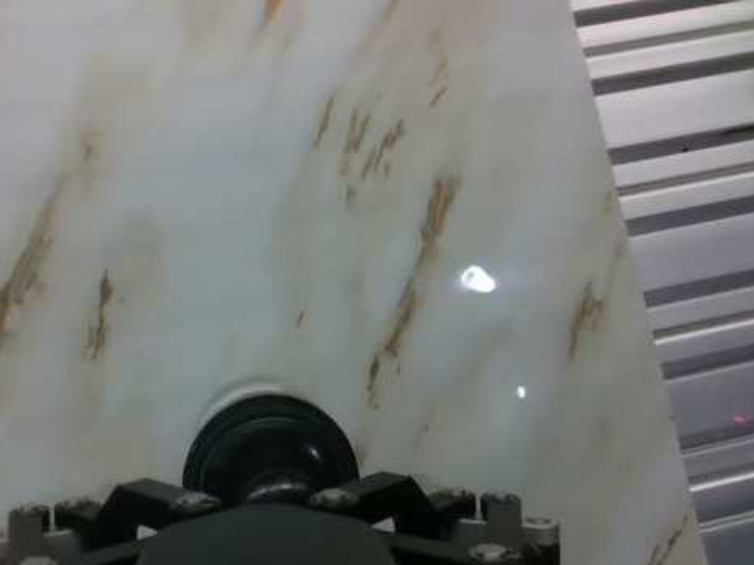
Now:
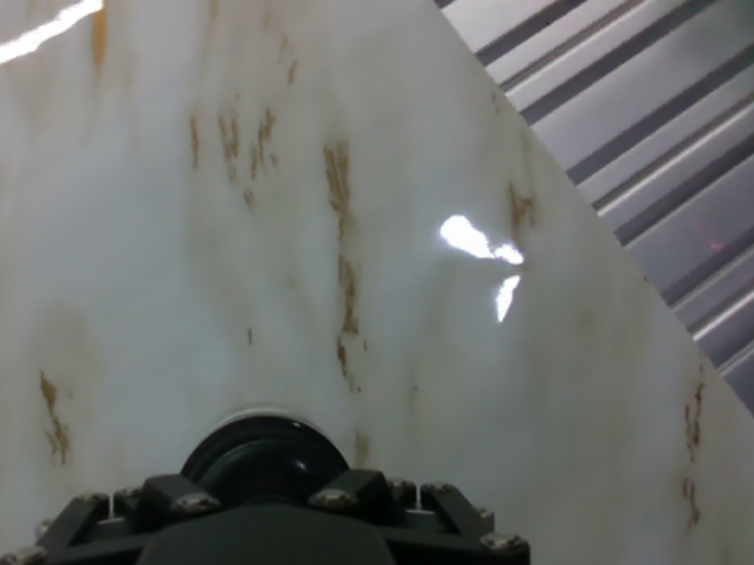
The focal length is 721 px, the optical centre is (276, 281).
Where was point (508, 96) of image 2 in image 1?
[621, 201]
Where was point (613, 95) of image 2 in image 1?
[716, 241]
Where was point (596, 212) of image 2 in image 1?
[654, 339]
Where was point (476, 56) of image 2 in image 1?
[608, 152]
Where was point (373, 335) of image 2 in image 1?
[409, 363]
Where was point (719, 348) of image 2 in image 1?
[709, 506]
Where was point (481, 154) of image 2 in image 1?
[574, 243]
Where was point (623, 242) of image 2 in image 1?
[666, 376]
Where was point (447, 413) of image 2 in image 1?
[444, 460]
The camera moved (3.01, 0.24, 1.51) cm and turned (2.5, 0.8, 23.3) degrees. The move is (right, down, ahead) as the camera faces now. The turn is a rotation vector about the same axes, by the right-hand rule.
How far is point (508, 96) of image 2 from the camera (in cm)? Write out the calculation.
Match in image 1: (621, 201)
Lens distortion: small
With the camera's turn undone = (621, 201) rotated by (-2.5, -0.8, -23.3) degrees = (554, 106)
Disparity in x = 554 - 508 = 46 px
Pixels from centre = 554 - 276 = 278 px
Depth = (focal length * move right - pixels from centre * move ahead) / disparity = (721 * 3.01 - 278 * 1.51) / 46 = (2170.21 - 419.78) / 46 = 1750.43 / 46 = 38.1 cm
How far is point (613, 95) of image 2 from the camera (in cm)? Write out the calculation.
Match in image 1: (716, 241)
Lens distortion: small
With the camera's turn undone = (716, 241) rotated by (-2.5, -0.8, -23.3) degrees = (655, 106)
Disparity in x = 655 - 613 = 42 px
Pixels from centre = 655 - 276 = 379 px
Depth = (focal length * move right - pixels from centre * move ahead) / disparity = (721 * 3.01 - 379 * 1.51) / 42 = (2170.21 - 572.29) / 42 = 1597.92 / 42 = 38.0 cm
